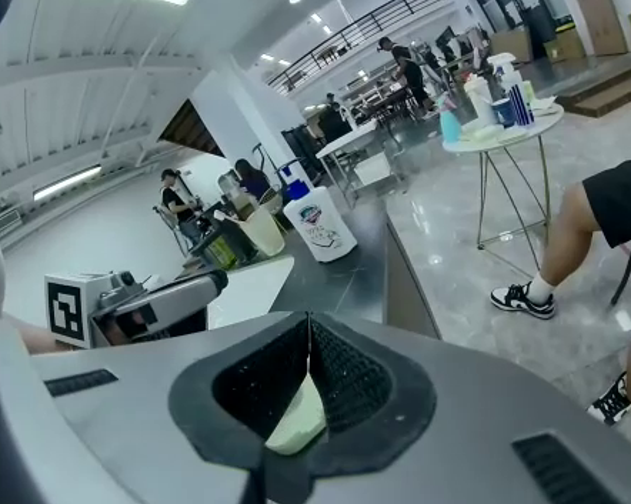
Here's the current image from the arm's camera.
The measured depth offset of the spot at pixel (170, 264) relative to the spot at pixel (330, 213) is 3.90 metres.
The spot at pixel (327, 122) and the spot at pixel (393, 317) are 4.29 metres apart.
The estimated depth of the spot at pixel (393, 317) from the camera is 0.24 metres.
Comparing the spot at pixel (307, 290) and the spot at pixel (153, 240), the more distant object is the spot at pixel (153, 240).
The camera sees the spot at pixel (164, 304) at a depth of 0.18 metres.
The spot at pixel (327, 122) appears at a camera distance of 3.66 metres.
